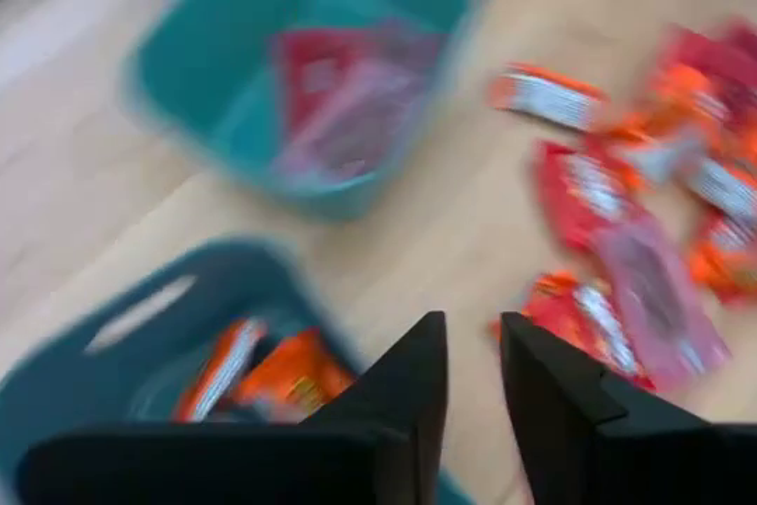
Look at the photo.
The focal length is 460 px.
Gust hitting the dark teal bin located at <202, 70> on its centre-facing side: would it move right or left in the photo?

left

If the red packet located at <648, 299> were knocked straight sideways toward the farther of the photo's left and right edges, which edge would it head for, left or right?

left

